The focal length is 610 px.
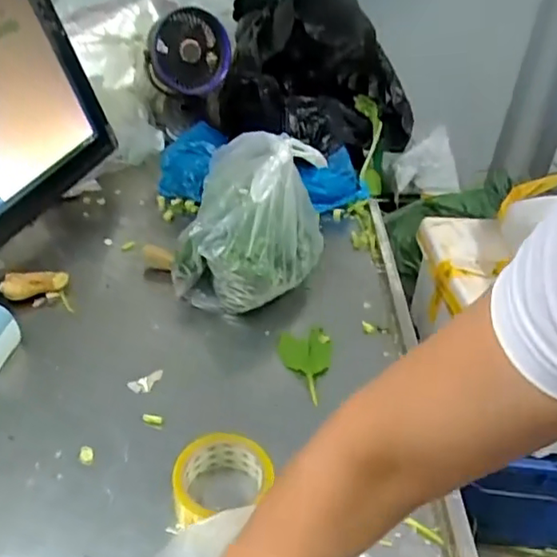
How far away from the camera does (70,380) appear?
0.715m

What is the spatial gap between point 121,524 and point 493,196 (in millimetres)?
1176

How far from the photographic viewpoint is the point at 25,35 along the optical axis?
0.926 m

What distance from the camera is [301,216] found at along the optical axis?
0.841 m

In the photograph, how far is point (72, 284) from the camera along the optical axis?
33.62 inches

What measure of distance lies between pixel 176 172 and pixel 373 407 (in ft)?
2.705

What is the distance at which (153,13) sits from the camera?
1.312 m

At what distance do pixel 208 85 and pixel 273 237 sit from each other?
1.760 feet

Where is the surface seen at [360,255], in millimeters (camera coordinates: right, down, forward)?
(134, -38, 992)

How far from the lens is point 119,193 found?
3.543 ft

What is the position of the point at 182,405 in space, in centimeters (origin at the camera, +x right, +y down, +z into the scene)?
(-11.4, 15.1, 72.2)

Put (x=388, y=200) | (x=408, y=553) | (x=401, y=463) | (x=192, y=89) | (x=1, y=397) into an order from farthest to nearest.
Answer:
(x=388, y=200) → (x=192, y=89) → (x=1, y=397) → (x=408, y=553) → (x=401, y=463)

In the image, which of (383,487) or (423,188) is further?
(423,188)

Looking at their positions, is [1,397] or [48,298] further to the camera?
[48,298]

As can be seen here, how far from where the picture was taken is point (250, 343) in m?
0.847

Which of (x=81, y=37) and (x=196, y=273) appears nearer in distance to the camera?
(x=196, y=273)

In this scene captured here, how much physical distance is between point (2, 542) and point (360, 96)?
3.288ft

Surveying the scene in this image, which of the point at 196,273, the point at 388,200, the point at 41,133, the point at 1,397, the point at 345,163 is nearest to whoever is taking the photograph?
the point at 1,397

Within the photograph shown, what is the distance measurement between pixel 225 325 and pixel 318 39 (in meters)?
0.740

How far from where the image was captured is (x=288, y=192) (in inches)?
31.55

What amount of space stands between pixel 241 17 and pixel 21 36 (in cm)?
83.2

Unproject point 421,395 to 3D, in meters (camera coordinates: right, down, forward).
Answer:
(0.076, 0.062, 0.323)

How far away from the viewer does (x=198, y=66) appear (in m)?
1.248
